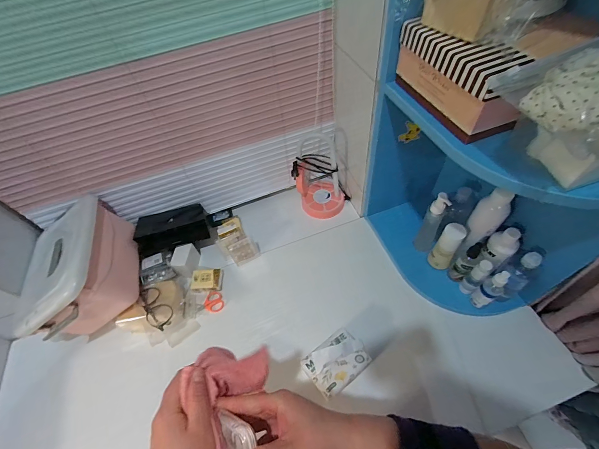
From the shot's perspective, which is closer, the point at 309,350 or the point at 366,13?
the point at 366,13

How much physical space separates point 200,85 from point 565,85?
0.617 m

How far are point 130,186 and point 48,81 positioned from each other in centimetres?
28.1

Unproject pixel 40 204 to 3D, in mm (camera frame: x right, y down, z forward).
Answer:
(-626, -48, 700)

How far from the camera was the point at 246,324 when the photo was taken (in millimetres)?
706

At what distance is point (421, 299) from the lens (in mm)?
696

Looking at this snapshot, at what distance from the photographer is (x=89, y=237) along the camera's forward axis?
62.2 centimetres

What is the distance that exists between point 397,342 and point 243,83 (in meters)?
0.677

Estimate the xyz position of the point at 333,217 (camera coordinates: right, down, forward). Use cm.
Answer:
(9.9, -2.1, 85.8)

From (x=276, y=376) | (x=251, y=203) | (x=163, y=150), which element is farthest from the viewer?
(x=251, y=203)

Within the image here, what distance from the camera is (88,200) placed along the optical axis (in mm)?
686

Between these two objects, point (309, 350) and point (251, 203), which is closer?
point (309, 350)

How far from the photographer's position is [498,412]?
0.554m

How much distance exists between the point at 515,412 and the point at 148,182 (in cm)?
96.7

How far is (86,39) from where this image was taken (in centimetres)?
50.6

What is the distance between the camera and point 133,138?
0.667 meters

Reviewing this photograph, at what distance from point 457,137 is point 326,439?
418 mm

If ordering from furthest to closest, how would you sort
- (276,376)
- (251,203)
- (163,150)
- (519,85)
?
(251,203)
(163,150)
(276,376)
(519,85)

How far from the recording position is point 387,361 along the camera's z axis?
62.4 centimetres

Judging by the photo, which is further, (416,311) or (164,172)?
(164,172)

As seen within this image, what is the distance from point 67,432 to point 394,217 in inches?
35.44

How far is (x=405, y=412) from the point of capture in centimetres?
57.0

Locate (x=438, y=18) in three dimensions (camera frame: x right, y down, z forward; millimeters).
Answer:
(192, -286, 401)
